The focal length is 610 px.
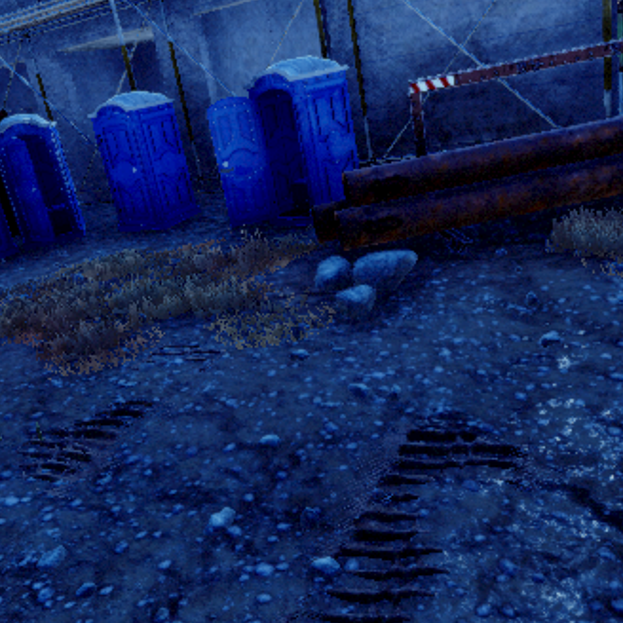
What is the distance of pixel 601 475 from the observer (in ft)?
11.3

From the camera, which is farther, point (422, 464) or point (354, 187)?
point (354, 187)

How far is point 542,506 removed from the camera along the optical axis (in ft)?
10.7

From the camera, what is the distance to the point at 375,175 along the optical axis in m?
7.20

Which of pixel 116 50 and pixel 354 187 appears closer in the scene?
pixel 354 187

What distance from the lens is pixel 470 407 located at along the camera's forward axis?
4.20 meters

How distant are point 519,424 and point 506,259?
10.0 ft

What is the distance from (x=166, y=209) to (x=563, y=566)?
942cm

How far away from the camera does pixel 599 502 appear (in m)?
3.25

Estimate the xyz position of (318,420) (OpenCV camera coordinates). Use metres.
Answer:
(0.03, 0.76, 4.34)

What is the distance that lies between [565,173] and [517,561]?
5.52m

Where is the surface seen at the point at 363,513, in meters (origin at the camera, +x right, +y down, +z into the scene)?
(0.28, 1.11, 3.47)

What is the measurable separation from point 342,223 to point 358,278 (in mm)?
1002

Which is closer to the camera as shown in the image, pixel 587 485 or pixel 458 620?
pixel 458 620

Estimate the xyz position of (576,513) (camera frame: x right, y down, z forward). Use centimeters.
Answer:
(131, 100, 319)

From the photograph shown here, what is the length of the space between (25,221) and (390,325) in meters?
8.56

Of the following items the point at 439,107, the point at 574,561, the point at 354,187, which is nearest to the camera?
the point at 574,561

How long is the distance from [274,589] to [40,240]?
32.5 feet

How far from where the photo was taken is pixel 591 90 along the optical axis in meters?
9.90

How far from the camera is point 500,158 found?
24.0 ft

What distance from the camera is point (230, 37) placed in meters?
14.0

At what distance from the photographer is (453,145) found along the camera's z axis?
11104 millimetres

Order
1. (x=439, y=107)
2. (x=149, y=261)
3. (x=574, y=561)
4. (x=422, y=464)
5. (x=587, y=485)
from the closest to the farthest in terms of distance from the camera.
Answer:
(x=574, y=561) < (x=587, y=485) < (x=422, y=464) < (x=149, y=261) < (x=439, y=107)
